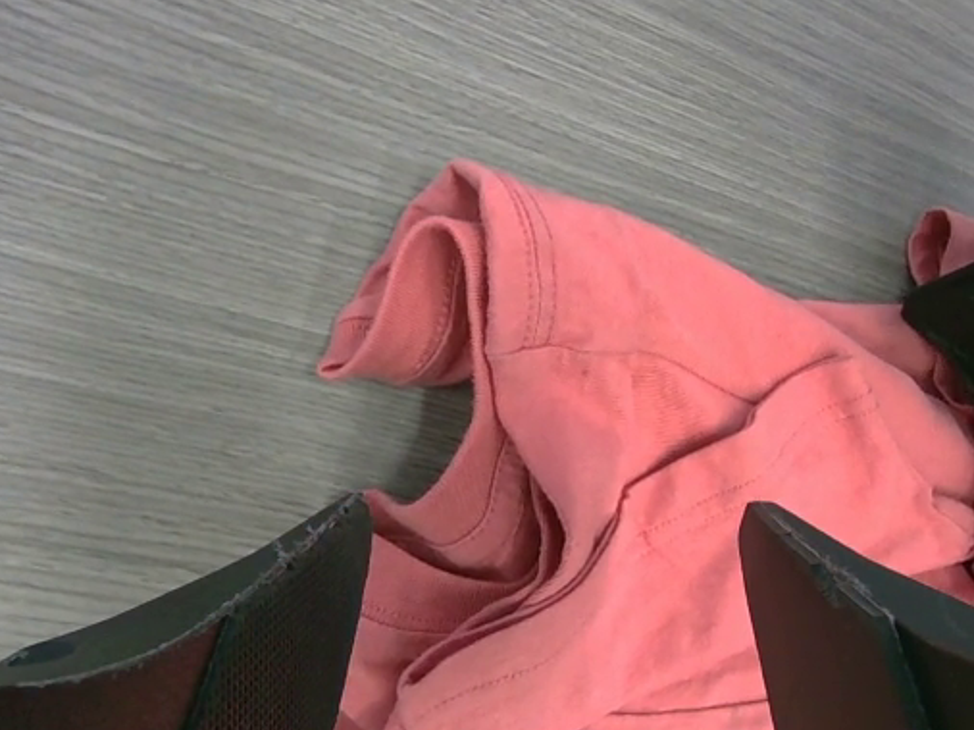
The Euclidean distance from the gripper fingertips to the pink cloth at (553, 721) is 8.4cm.
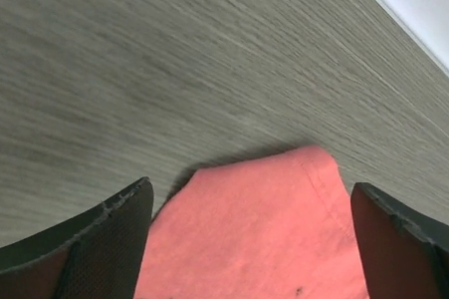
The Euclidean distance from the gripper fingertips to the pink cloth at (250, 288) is 10.5cm.
